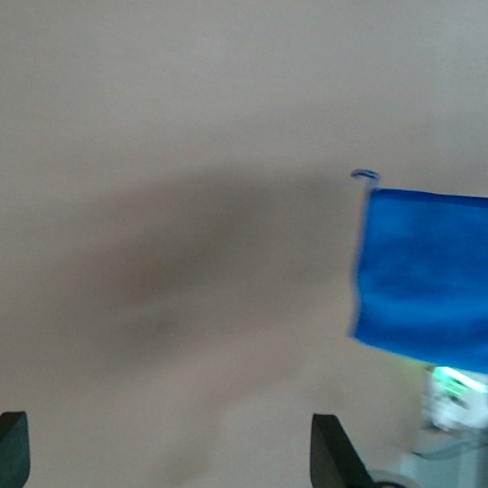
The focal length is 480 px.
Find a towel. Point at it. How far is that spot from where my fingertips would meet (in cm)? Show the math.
Where the fingertips would meet: pixel (169, 443), depth ≈ 16.4 cm
Towel: pixel (453, 281), depth ≈ 49.0 cm
Forward = object depth - fingertip depth = 49.0 - 16.4 = 32.6 cm
Right of the fingertips ≈ 27.1 cm
Down from the fingertips ≈ -4.2 cm
Total distance = √(forward² + right² + down²) = √(32.6² + 27.1² + (-4.2)²) = 42.6 cm
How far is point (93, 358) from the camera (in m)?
0.656
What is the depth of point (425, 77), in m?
0.827
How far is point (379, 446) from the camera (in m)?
1.015
